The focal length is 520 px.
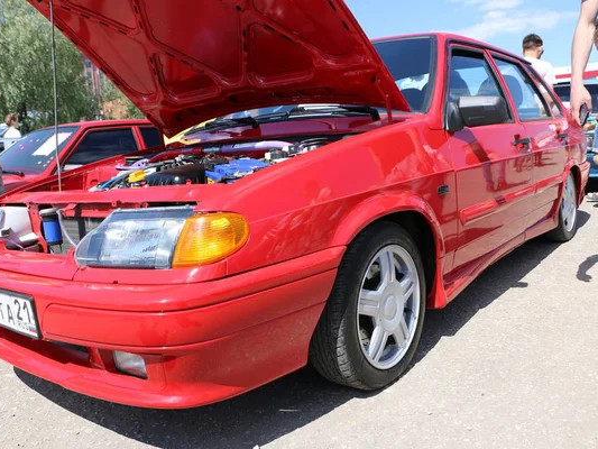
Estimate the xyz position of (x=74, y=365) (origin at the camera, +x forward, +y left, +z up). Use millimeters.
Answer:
(1877, 797, -501)

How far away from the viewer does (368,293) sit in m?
2.15

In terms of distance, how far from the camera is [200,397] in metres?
1.67

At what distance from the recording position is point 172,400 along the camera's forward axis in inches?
65.0

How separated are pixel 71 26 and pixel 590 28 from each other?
2.72 meters

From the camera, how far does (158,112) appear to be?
3.26 meters

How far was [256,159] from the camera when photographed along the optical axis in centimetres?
239

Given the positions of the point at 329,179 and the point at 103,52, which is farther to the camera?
the point at 103,52

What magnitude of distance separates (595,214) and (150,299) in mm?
5387

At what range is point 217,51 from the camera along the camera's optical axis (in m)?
2.68

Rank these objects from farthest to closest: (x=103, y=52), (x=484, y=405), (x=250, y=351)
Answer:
(x=103, y=52), (x=484, y=405), (x=250, y=351)

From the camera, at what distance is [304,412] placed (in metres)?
2.09

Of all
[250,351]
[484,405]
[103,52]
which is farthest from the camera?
[103,52]

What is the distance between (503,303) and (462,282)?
25.7 inches

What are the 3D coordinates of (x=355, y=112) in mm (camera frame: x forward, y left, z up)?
(2640, -283, 563)

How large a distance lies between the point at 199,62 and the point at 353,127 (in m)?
0.92

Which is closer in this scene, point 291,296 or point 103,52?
point 291,296

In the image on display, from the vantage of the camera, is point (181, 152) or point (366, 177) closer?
point (366, 177)

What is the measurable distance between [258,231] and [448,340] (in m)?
1.43

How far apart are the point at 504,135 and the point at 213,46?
5.59 ft

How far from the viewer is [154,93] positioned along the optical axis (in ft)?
10.1

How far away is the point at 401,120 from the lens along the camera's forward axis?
2.43 m

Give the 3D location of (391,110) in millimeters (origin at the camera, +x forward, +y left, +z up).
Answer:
(2441, -430, 532)
